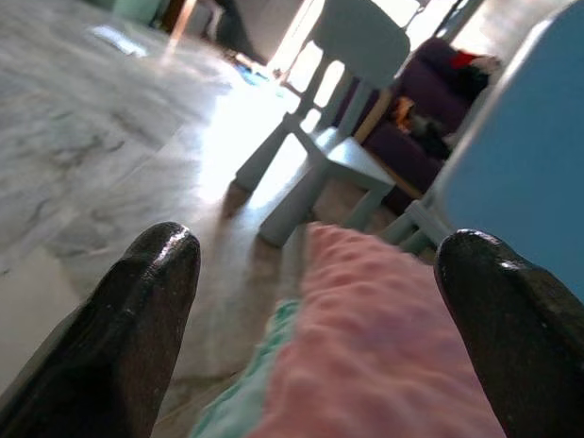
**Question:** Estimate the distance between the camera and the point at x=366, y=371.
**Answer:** As far as I can tell, the point at x=366, y=371 is 14.6 centimeters from the camera.

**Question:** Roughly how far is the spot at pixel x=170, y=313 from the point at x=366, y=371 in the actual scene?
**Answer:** The direct distance between the spot at pixel x=170, y=313 and the point at x=366, y=371 works out to 9.2 centimeters.

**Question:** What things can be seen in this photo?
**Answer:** A small pale chair, a bumpy pink fabric item, mint-green material, a pale blue surface, dark purple furniture with items on it, a marbled floor and two dark gripper fingers are in view.

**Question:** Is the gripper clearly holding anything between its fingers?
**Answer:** No, the fingers are wide apart and don't appear to be gripping anything, though pink fabric is visible between them.

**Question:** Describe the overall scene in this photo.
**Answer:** The view is tilted and shows a shiny, marbled floor with a small pale chair standing on it in bright light. A bumpy pink fabric item with a mint-green part beside it is in the foreground, and a pale blue surface is on the right. Behind the chair is a dark purple piece of furniture with some items on it, and two dark gripper fingers frame the bottom of the view.

